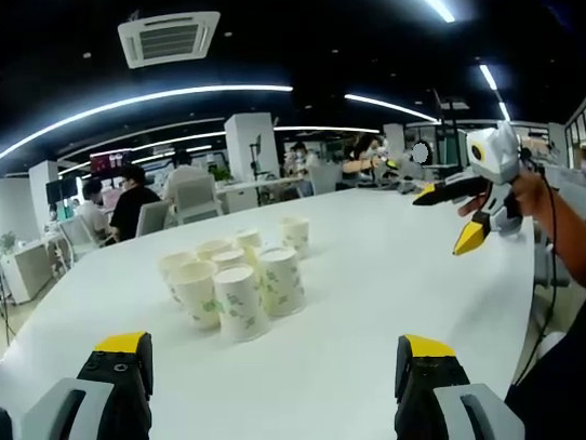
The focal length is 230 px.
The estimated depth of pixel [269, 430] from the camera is 13 cm.
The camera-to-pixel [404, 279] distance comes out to 36 cm.
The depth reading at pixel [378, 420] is 13 cm.
